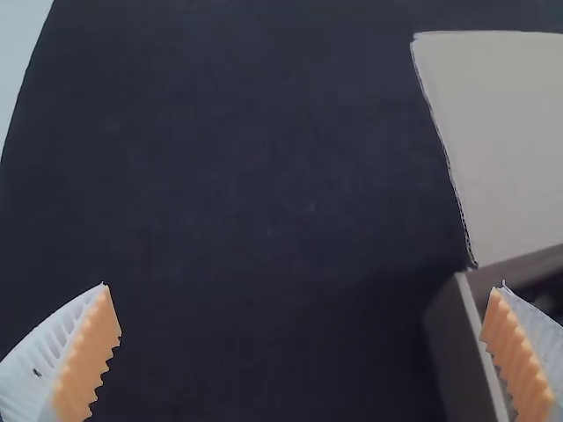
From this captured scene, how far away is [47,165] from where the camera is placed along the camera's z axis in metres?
0.376

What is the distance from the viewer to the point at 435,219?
0.349m

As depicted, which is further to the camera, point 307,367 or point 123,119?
point 123,119

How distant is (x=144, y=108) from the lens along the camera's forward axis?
15.85 inches

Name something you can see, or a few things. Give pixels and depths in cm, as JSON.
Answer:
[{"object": "lid", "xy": [510, 132], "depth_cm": 24.2}]

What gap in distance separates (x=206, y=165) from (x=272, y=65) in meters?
0.122

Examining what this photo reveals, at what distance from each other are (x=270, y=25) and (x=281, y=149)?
16.1 centimetres

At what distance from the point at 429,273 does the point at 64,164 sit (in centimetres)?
31.3

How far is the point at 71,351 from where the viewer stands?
0.102 meters

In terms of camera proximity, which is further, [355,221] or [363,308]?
[355,221]

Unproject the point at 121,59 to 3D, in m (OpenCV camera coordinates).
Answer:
(-0.184, -0.164, 0.438)

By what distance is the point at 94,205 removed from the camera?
1.169 feet

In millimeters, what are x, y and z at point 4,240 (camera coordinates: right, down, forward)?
(-256, 17, 341)

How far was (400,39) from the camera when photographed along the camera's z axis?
445mm

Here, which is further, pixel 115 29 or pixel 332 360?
pixel 115 29

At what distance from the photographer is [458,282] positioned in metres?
0.232

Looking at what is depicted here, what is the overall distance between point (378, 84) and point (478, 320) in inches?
10.08

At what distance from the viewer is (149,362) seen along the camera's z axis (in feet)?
0.980
